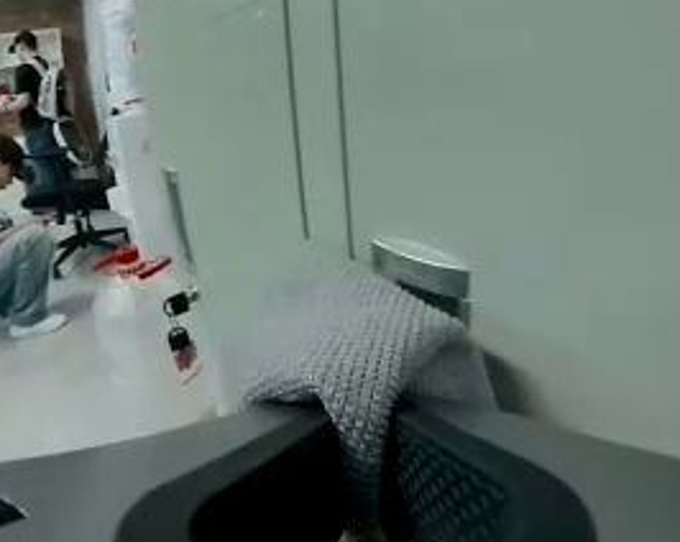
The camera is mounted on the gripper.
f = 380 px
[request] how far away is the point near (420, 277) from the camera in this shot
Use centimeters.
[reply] 13.1 centimetres
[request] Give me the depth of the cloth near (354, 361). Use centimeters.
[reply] 10.4 centimetres
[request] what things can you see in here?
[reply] a grey cloth, a pale panel with a silver handle, hanging keys, a clear jug with a red top, a black office chair, two people and a backpack.
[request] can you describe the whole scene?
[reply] a grey woven-looking cloth sits at the gripper, right in front of a pale greenish-grey panel with a silver handle. on the left there's a set of keys hanging and a clear plastic jug with a red top on the floor. further back, one person stands with a backpack near a black office chair and another is crouched or sitting low.
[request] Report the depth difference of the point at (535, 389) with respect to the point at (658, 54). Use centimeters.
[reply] 5.7 centimetres
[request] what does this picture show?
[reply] a gripper's-eye view of a grey textured cloth up against a pale cabinet-like surface with a silver handle, with people in a room off to the left.
